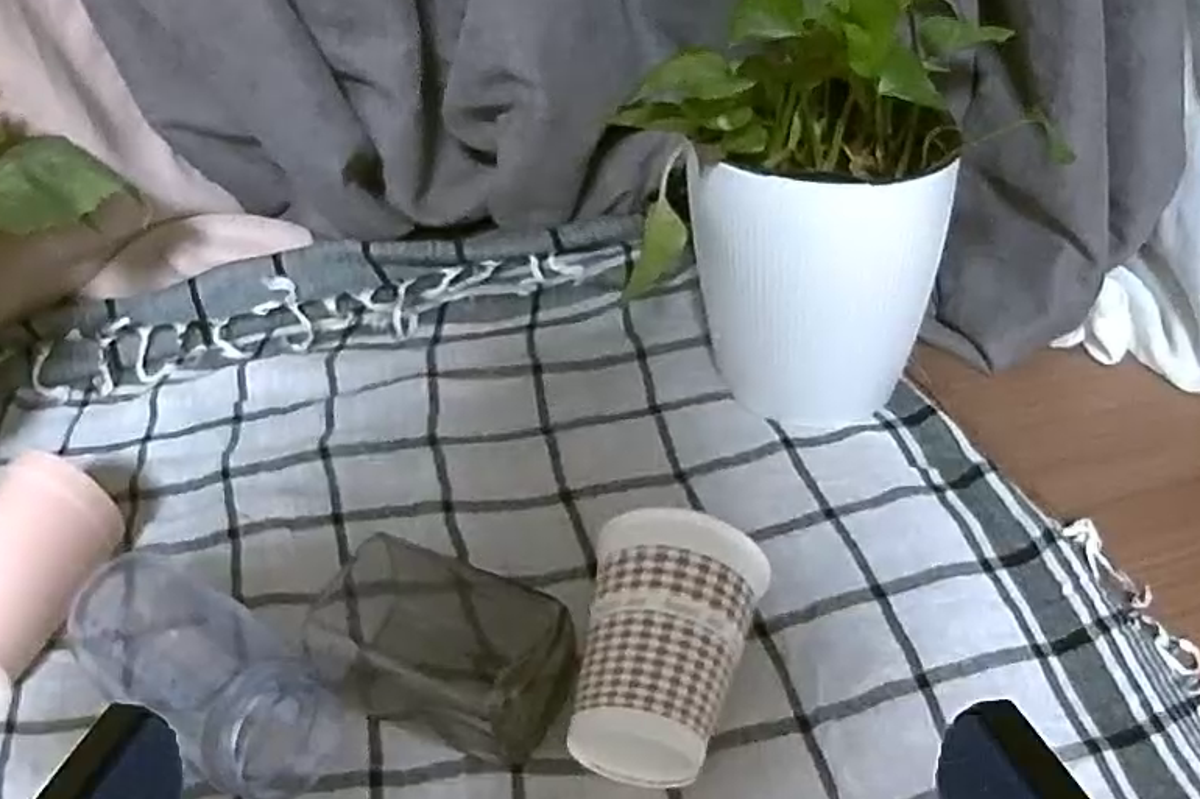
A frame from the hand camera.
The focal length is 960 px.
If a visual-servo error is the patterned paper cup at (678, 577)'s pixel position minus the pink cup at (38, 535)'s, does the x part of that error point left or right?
right

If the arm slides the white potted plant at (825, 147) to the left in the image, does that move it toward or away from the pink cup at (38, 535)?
toward

